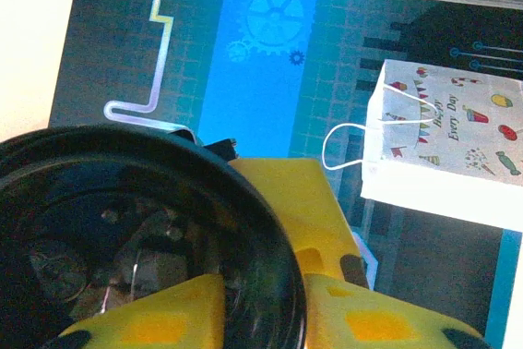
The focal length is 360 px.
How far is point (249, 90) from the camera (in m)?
0.737
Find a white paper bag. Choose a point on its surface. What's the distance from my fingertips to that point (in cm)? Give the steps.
Where the fingertips would meet: at (263, 292), depth: about 9.3 cm
White paper bag: at (474, 163), depth: about 48.1 cm
Ahead = object depth - fingertip depth = 48.1 - 9.3 = 38.8 cm
Right of the fingertips: about 29.0 cm
Down from the fingertips: about -2.7 cm
Straight-line distance = sqrt(ahead^2 + right^2 + down^2) = sqrt(38.8^2 + 29.0^2 + (-2.7)^2) = 48.5 cm
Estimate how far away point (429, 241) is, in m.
0.674
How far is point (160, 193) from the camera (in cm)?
9.5
